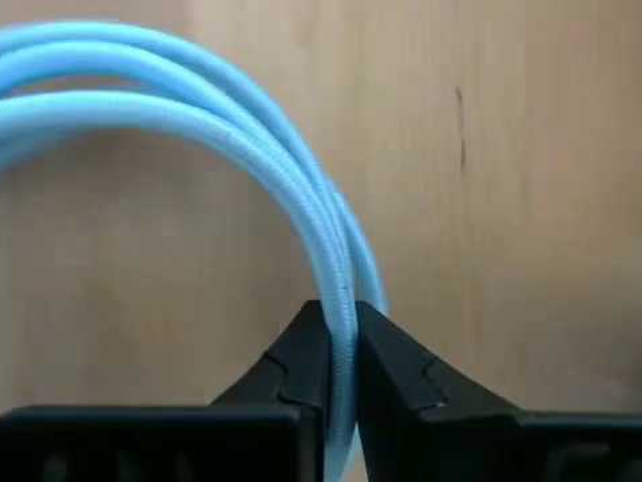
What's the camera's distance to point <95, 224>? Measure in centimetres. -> 11.2 cm
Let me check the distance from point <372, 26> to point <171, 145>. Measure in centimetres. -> 6.3 cm
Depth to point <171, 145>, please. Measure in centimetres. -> 11.3 cm
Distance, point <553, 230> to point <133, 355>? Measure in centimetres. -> 12.3 cm
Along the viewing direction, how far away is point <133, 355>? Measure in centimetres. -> 11.4 cm
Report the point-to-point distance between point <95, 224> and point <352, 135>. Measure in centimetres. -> 7.3 cm
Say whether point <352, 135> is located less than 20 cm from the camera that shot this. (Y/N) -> Y
